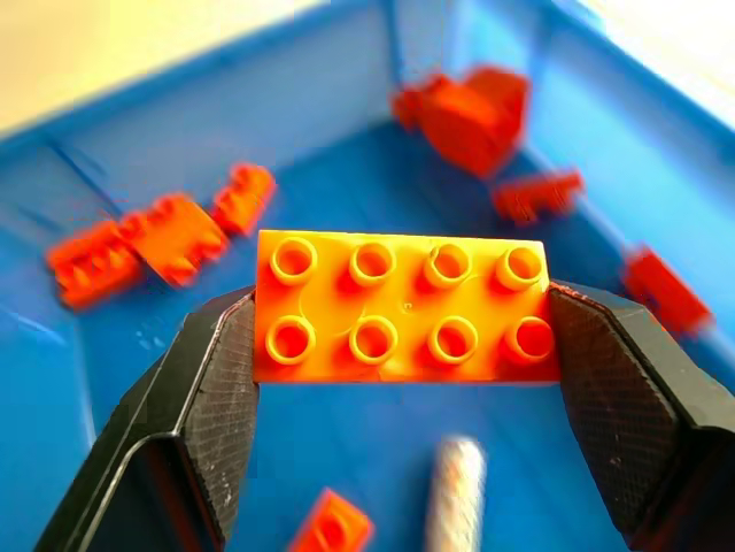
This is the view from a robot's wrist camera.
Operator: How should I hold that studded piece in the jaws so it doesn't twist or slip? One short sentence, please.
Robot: Keep the jaws flat and square against its two short ends.
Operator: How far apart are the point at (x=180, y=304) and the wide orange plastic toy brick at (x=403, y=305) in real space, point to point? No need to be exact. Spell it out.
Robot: one hundred twenty-six millimetres
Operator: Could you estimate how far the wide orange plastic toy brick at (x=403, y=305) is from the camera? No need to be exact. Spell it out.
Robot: ninety-two millimetres
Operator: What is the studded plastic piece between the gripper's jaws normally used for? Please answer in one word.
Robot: Building
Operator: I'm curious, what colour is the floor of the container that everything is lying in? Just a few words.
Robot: Deep blue
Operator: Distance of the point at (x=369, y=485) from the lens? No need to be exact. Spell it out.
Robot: one hundred forty-four millimetres
